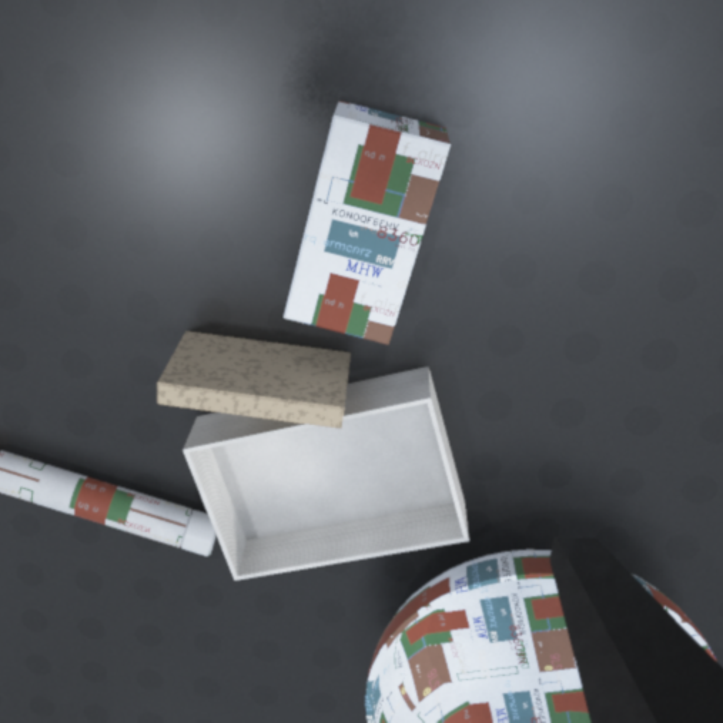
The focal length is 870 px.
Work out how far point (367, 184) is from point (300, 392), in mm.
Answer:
75
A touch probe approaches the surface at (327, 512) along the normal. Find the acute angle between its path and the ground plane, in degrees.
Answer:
90
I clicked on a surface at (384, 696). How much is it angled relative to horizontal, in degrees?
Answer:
66
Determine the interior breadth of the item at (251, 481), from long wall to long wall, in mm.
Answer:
60
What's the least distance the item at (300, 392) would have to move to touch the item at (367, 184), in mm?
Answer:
19
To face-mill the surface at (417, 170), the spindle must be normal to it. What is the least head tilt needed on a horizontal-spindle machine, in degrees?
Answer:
90
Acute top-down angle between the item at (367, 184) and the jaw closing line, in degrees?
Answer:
78
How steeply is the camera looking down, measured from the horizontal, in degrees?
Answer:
64
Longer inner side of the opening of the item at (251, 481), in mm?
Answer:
92
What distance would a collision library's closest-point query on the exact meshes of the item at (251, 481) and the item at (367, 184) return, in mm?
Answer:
25
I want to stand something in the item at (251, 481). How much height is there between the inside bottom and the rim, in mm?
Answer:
24
